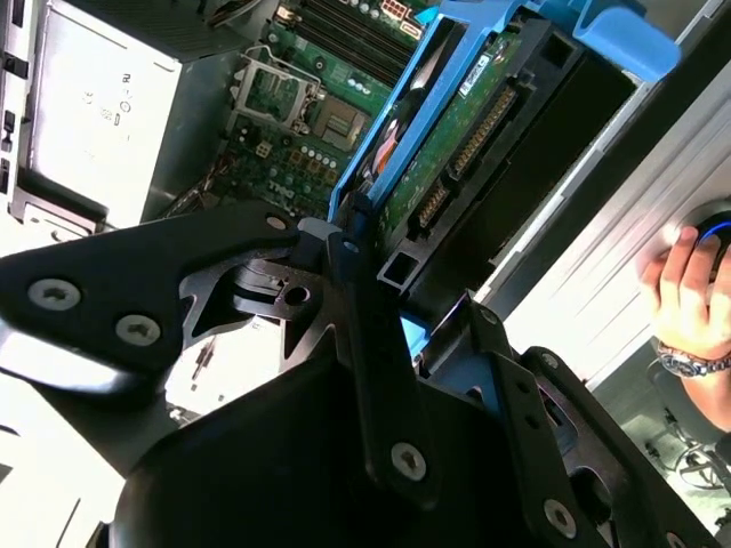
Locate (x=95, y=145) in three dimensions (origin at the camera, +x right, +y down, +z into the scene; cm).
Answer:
(-17.4, -8.2, 29.0)

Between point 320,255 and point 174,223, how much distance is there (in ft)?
0.124

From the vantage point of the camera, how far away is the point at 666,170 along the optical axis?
0.428m

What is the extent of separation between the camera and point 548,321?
523 millimetres

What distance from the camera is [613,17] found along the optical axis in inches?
3.45

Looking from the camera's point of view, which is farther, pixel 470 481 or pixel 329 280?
pixel 329 280

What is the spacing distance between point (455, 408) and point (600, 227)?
441mm

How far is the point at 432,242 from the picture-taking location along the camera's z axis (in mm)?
119

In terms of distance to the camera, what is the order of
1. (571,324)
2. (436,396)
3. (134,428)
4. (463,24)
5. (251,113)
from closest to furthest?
(134,428)
(436,396)
(463,24)
(251,113)
(571,324)

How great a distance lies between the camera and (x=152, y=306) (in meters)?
0.073

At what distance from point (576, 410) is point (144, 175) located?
29.0 cm

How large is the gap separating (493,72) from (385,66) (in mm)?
297

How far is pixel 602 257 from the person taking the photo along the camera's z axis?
478 mm

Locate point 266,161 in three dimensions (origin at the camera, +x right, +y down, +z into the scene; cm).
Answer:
(-9.3, -10.5, 43.1)

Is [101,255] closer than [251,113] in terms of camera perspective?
Yes

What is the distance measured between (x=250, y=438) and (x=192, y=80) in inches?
11.20

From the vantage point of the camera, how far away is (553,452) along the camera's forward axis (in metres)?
0.083

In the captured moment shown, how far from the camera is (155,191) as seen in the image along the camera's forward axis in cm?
31.8

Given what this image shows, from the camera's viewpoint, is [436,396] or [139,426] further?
[436,396]

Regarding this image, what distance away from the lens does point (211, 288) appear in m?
0.097

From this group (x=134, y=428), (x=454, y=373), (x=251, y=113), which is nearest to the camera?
(x=134, y=428)

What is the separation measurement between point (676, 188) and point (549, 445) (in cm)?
45.7

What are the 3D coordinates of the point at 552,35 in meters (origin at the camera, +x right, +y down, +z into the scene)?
(0.040, -0.050, 0.095)
